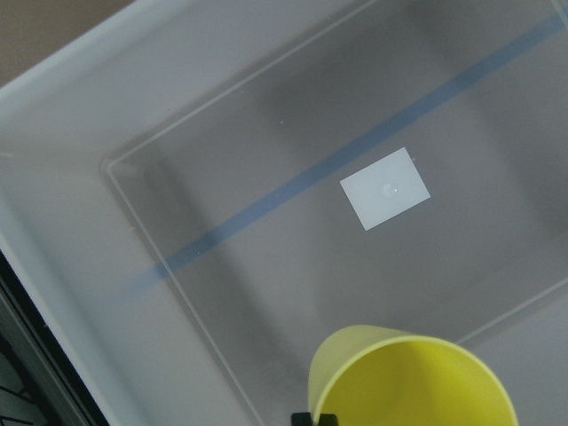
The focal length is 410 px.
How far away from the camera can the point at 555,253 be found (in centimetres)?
25.5

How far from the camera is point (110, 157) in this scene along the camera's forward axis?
26.5 cm

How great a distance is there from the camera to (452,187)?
257 millimetres

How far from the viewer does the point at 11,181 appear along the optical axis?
7.48 inches

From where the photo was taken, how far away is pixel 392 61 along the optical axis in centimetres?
25.6

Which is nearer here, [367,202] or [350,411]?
[350,411]

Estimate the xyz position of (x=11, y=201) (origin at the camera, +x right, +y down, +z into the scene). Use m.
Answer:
(-0.122, -0.006, 0.184)

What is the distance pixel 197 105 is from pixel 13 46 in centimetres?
13.0

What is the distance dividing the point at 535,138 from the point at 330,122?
12.6 cm

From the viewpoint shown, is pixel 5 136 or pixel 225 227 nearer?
pixel 5 136

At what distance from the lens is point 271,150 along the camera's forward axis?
261mm

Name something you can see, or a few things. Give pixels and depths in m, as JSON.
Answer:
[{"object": "yellow cup", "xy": [417, 382], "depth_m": 0.219}]

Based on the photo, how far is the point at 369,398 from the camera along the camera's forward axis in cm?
22.5

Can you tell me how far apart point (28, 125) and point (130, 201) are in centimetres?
8.6

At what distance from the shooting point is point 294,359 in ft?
0.87

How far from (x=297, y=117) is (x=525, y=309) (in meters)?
0.19

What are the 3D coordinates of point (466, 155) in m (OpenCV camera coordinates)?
(0.113, -0.037, 0.256)
